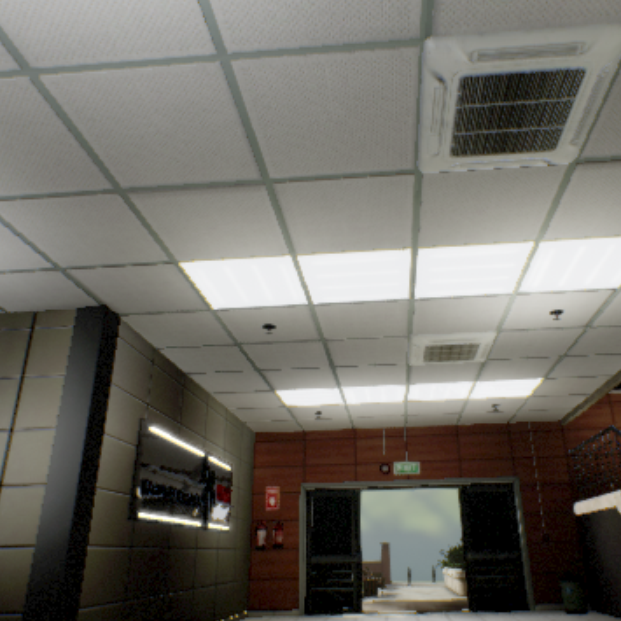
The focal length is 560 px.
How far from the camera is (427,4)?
257cm

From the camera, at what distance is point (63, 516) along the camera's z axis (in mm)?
4880

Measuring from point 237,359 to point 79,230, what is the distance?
3111 mm

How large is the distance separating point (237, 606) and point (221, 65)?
901cm

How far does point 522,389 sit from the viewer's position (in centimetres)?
840

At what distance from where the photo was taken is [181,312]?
19.1ft

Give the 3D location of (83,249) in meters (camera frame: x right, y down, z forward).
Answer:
(-1.79, -0.48, 4.66)

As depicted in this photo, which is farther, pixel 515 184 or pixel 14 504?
pixel 14 504

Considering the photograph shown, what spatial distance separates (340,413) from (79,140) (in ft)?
23.6

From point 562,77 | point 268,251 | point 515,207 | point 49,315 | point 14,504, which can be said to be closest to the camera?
point 562,77

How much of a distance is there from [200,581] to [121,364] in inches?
146

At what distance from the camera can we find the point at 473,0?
8.31 ft

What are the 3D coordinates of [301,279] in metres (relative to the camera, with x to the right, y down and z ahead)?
(-0.06, -0.28, 5.11)

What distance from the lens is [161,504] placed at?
21.5 feet

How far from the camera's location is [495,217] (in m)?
4.12

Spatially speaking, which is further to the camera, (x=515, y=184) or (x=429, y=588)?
(x=429, y=588)

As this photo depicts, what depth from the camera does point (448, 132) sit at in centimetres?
322

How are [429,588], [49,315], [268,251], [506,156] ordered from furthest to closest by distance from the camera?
[429,588]
[49,315]
[268,251]
[506,156]

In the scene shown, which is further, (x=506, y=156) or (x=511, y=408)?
(x=511, y=408)

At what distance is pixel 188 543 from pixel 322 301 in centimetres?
406

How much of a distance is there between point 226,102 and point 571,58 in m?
1.80

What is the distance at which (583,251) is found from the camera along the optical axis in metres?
4.54

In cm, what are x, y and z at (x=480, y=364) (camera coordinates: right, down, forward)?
(229, 73, 730)
